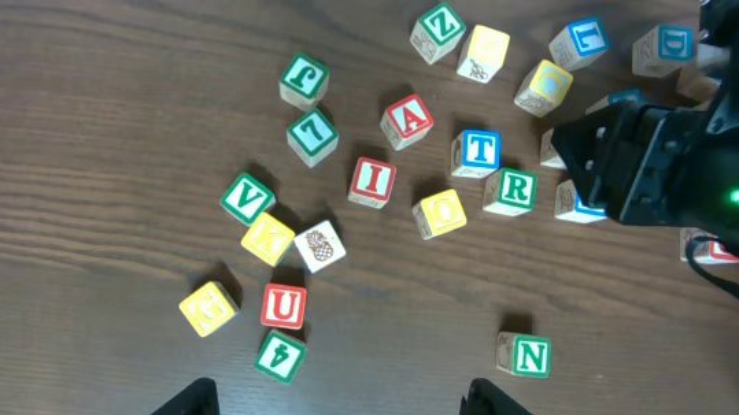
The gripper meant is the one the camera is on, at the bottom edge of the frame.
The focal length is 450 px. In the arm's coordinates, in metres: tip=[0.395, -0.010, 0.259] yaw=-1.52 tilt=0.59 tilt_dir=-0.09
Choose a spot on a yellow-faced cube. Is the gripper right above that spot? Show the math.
Yellow-faced cube: at (269, 237)
Spot straight below the gripper: (304, 330)
Offset right in the picture ≈ -0.028 m
Offset up in the picture ≈ 0.069 m
Picture right, in the arm's axes = (cos(yaw), sin(yaw)) = (cos(-1.52), sin(-1.52)) = (0.051, -0.999)
Picture up, in the arm's axes = (-sin(yaw), cos(yaw)) = (0.999, 0.051)
Move = offset right × picture right + offset up × picture up = -0.028 × (0.051, -0.999) + 0.069 × (0.999, 0.051) = (0.068, 0.031) m
New position = tip + move = (0.395, -0.010) + (0.068, 0.031) = (0.463, 0.021) m
Length of the move = √(0.068² + 0.031²) = 0.075 m
Lined up (within 0.02 m)? 0.075 ≥ 0.02, so no
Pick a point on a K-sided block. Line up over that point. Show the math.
K-sided block: at (406, 122)
Spot straight below the gripper: (304, 330)
Offset right in the picture ≈ 0.076 m
Offset up in the picture ≈ 0.163 m
Picture right, in the arm's axes = (cos(yaw), sin(yaw)) = (cos(-1.52), sin(-1.52)) = (0.051, -0.999)
Picture up, in the arm's axes = (-sin(yaw), cos(yaw)) = (0.999, 0.051)
Move = offset right × picture right + offset up × picture up = 0.076 × (0.051, -0.999) + 0.163 × (0.999, 0.051) = (0.167, -0.068) m
New position = tip + move = (0.395, -0.010) + (0.167, -0.068) = (0.562, -0.078) m
Length of the move = √(0.167² + (-0.068)²) = 0.180 m
Already lined up (within 0.02 m)? 0.180 ≥ 0.02, so no
